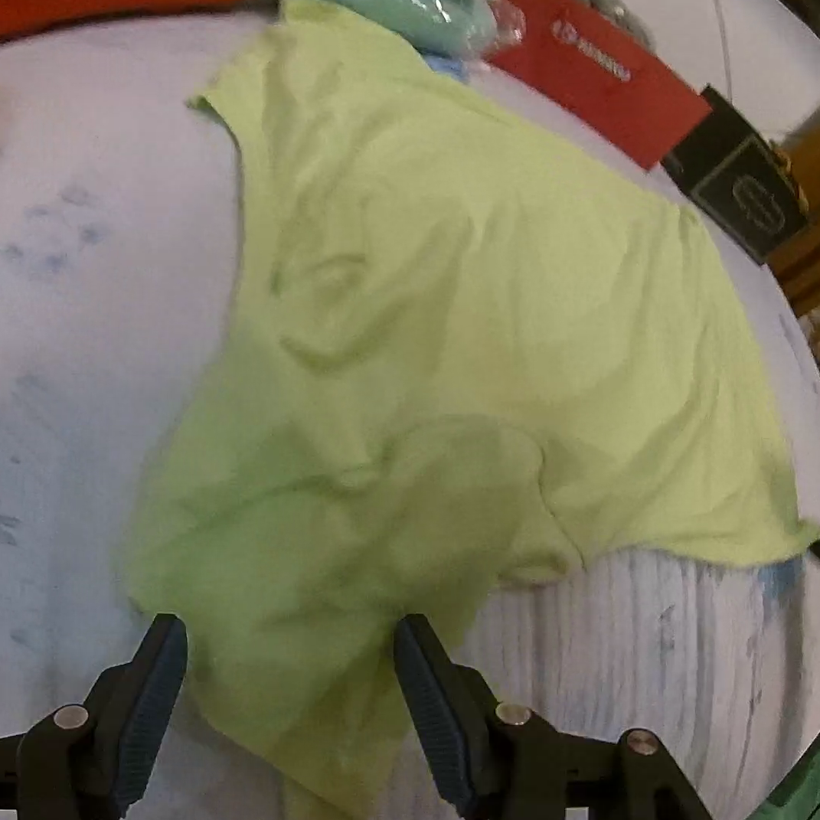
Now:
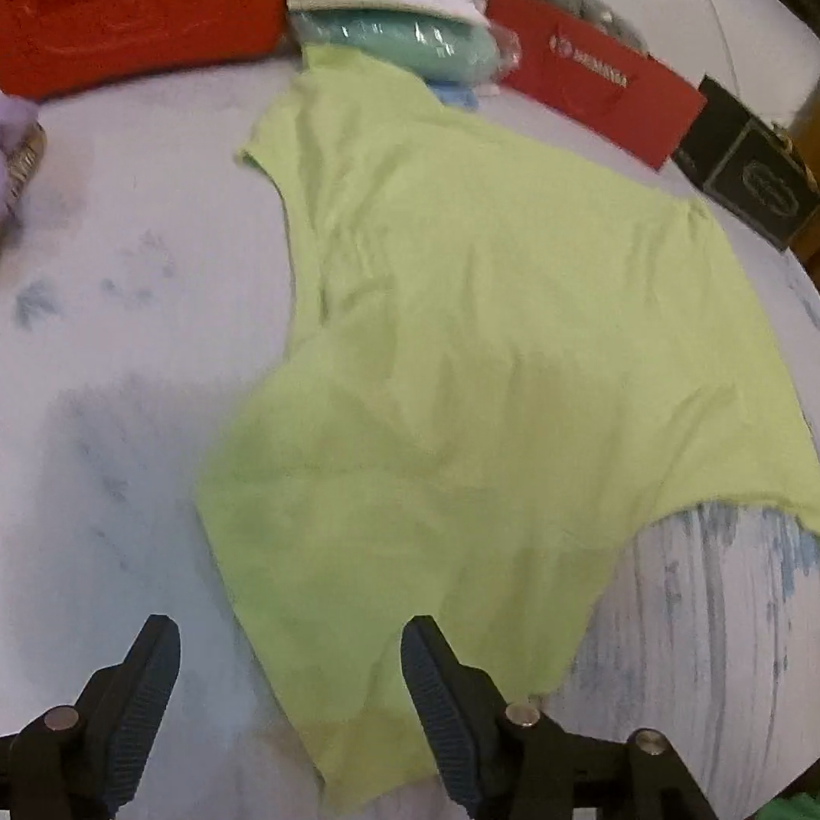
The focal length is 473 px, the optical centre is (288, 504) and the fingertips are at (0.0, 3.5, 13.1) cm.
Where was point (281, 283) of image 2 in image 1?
[227, 248]
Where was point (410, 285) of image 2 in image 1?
[382, 263]
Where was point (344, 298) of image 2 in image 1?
[304, 271]
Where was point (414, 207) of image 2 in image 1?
[394, 176]
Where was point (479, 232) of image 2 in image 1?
[464, 212]
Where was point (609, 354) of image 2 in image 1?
[592, 359]
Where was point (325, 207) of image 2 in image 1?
[290, 165]
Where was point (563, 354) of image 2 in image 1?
[543, 356]
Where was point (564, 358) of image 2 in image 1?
[545, 361]
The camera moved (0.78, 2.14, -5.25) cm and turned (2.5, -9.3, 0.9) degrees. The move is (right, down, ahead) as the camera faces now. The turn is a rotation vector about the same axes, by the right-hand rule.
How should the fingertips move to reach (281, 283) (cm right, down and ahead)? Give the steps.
Match in image 1: (227, 248)
Lens distortion: too large to triangulate
Depth by eye ~ 24.4 cm
Right of the camera ~ -0.4 cm
Down from the camera ~ -12.4 cm
Offset = (right, down, depth) - fingertips = (-0.4, -12.4, 24.4) - (0.0, 3.5, 13.1) = (-0.4, -15.9, 11.3) cm
Between the fingers? no
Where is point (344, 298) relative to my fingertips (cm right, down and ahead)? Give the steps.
Match in image 1: (304, 271)
Lens distortion: too large to triangulate
Depth by eye ~ 23.0 cm
Right of the camera ~ 2.9 cm
Down from the camera ~ -10.7 cm
Offset = (right, down, depth) - fingertips = (2.9, -10.7, 23.0) - (0.0, 3.5, 13.1) = (2.9, -14.2, 9.9) cm
Between the fingers? no
